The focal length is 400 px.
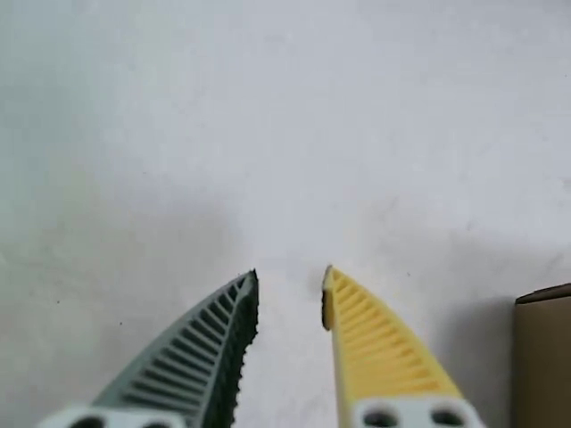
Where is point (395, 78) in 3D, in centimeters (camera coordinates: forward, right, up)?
(22.9, 6.2, 7.8)

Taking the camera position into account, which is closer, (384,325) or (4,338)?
(384,325)

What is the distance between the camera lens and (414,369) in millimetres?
90

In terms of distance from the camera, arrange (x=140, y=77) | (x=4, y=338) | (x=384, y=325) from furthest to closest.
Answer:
(x=140, y=77), (x=4, y=338), (x=384, y=325)

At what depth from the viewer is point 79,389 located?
168 mm

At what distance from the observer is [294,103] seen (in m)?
0.22

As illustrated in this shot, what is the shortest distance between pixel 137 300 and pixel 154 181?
0.186 feet

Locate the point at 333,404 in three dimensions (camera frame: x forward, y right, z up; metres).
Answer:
(0.178, 0.021, -0.084)

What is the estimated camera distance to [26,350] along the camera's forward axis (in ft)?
0.56

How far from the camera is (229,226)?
0.19m

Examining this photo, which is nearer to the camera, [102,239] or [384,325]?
[384,325]

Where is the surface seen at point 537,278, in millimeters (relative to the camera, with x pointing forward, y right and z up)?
(204, 127, -32)

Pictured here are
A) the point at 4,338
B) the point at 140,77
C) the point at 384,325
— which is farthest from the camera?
the point at 140,77

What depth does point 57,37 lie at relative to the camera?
0.21 meters

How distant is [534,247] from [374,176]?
0.09 m

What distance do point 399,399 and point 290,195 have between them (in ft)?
0.43

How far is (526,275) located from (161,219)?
7.21 inches

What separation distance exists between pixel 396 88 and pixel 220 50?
10.0cm

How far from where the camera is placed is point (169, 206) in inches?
7.62

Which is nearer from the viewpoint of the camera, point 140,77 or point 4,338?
point 4,338

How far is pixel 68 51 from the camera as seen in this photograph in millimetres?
209

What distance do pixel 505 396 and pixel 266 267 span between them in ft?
0.41

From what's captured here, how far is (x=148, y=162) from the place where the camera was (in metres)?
0.20
